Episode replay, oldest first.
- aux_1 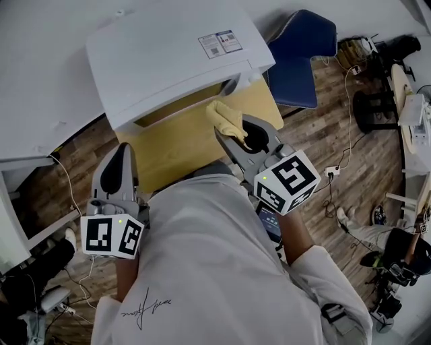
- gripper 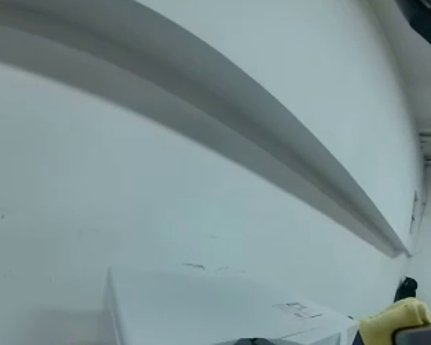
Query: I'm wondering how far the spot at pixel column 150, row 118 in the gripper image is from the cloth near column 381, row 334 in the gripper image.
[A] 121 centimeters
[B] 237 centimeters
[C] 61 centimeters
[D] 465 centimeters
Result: C
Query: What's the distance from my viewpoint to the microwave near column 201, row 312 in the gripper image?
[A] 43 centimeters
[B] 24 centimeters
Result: B
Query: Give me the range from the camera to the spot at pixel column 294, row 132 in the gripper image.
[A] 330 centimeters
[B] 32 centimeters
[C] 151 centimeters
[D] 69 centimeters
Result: D
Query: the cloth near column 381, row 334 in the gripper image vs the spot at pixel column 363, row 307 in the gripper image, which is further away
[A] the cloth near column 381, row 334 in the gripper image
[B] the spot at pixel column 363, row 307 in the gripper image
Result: B
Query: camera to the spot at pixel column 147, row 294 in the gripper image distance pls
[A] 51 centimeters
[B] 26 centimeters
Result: B
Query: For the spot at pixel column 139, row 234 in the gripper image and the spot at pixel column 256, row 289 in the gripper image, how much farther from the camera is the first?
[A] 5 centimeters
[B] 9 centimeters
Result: B
